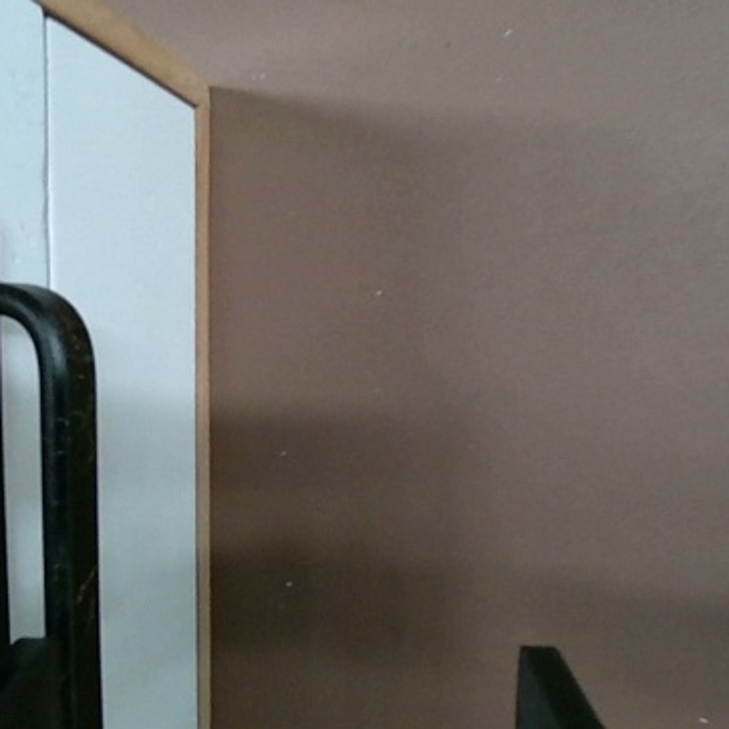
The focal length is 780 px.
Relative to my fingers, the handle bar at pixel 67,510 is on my left.
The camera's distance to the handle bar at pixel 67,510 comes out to 163 mm.
